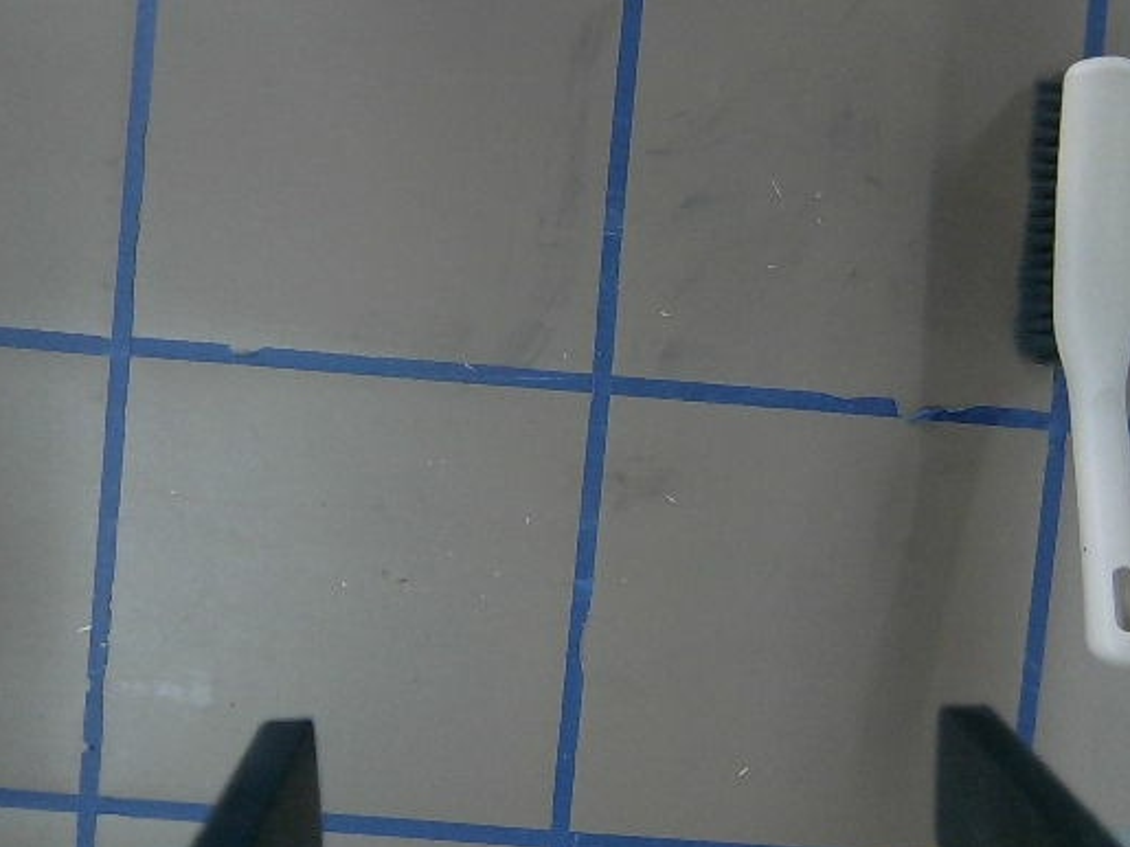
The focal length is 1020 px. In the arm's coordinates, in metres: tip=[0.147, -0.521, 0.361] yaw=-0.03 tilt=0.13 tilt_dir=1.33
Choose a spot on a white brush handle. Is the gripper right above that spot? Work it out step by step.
White brush handle: pixel (1106, 91)
Where the gripper would land: (556, 500)
Gap right in the picture ~ 0.254 m
Gap up in the picture ~ 0.187 m
Picture right, in the arm's axes = (cos(yaw), sin(yaw)) = (cos(-0.03), sin(-0.03)) = (1.000, -0.030)
Picture up, in the arm's axes = (-sin(yaw), cos(yaw)) = (0.030, 1.000)
Move = gap right * picture right + gap up * picture up = 0.254 * (1.000, -0.030) + 0.187 * (0.030, 1.000) = (0.260, 0.179) m
Target = tip + move = (0.147, -0.521) + (0.260, 0.179) = (0.407, -0.342) m
Distance to move = sqrt(0.260**2 + 0.179**2) = 0.316 m
Lined up (within 0.02 m)? 0.316 >= 0.02, so no
